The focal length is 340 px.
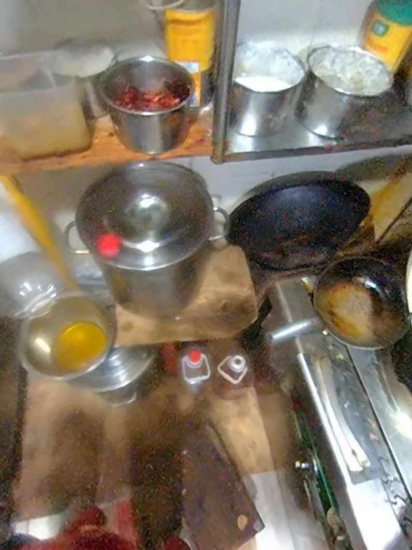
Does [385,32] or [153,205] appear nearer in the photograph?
[385,32]

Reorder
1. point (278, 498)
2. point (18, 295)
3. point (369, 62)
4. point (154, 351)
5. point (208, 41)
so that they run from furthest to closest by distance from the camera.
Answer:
point (278, 498) → point (154, 351) → point (18, 295) → point (369, 62) → point (208, 41)

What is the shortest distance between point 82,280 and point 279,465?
3.394ft

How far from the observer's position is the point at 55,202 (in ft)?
3.420

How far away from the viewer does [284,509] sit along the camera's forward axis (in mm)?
1219

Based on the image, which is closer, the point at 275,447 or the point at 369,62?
the point at 369,62

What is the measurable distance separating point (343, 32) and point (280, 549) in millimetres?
1574

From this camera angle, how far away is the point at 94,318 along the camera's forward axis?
120.1 cm

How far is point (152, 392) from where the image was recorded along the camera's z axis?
1.354 metres

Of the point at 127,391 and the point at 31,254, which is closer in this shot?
the point at 31,254

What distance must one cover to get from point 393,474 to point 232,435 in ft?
2.756

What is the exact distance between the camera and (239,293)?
1.136 metres

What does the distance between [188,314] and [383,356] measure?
1.948 feet

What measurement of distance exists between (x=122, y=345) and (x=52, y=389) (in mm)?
454

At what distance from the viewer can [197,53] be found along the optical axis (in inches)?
26.24

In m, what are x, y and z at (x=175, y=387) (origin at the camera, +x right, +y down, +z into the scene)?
(-0.121, 0.452, 1.345)

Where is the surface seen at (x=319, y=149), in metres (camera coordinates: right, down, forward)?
(0.269, -0.298, 0.799)

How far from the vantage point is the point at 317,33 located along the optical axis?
76.8 cm

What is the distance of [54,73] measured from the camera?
0.685 meters

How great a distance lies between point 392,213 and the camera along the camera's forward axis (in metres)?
1.266

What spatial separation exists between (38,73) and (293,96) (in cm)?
51.8

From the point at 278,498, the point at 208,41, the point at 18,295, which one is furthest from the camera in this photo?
the point at 278,498

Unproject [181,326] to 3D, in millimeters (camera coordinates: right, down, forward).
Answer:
(-80, 169, 1114)
